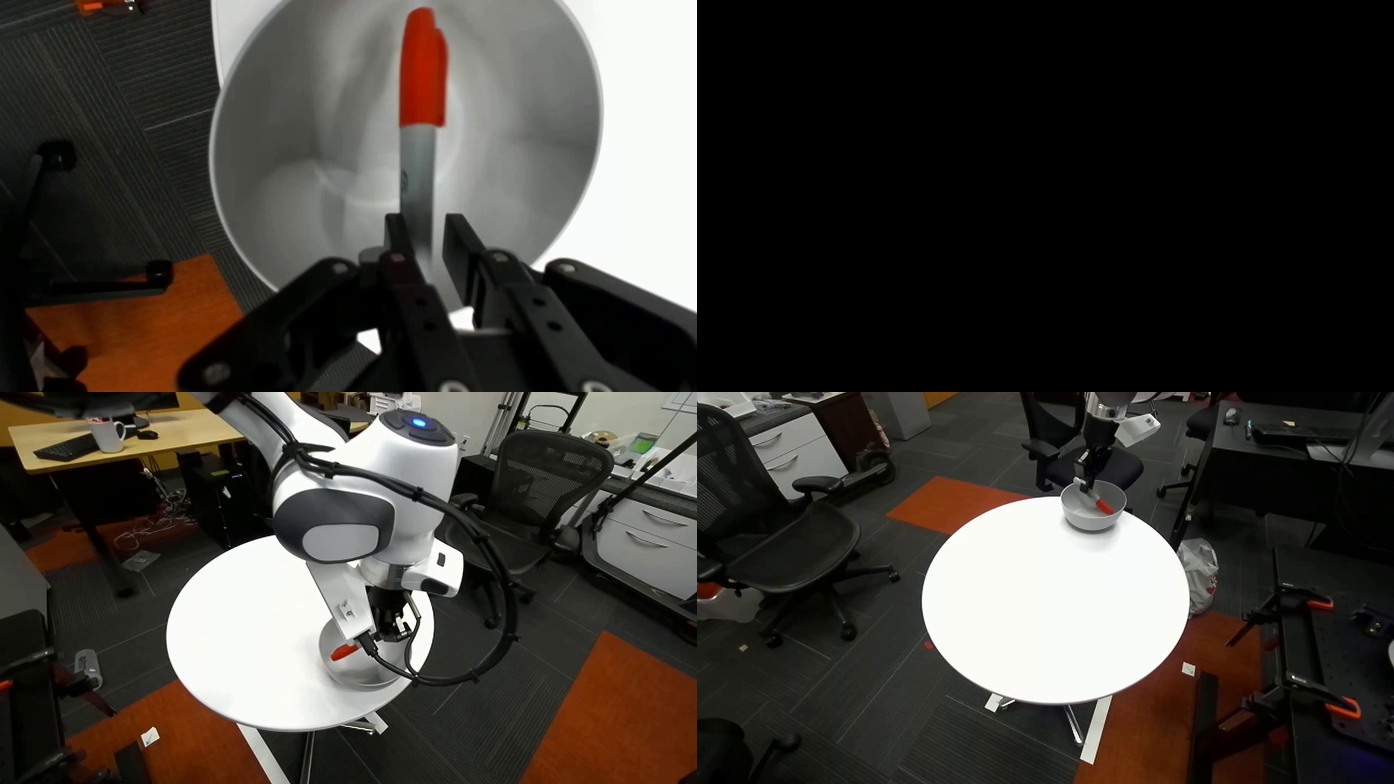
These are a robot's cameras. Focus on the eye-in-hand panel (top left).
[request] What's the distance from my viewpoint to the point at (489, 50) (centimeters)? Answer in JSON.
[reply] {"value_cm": 20.2}
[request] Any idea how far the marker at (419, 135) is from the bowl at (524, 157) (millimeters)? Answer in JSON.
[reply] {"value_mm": 90}
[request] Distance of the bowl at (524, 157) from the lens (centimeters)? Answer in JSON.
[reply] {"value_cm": 21.5}
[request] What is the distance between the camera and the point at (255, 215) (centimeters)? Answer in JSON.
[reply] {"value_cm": 20.0}
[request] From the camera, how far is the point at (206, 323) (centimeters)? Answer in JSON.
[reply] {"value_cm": 119.6}
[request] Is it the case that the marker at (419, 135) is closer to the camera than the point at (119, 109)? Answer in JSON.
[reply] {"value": true}
